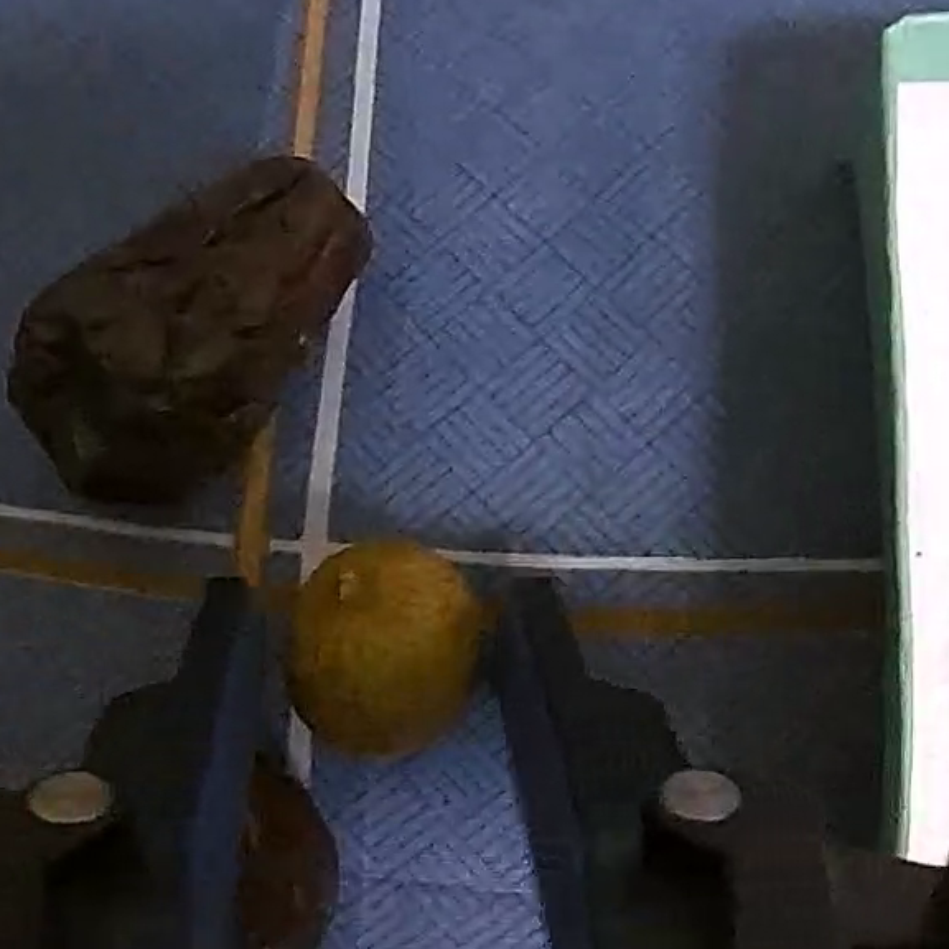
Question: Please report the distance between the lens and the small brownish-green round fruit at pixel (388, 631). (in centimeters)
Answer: roughly 11 centimeters

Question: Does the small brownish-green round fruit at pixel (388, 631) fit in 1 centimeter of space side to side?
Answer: no

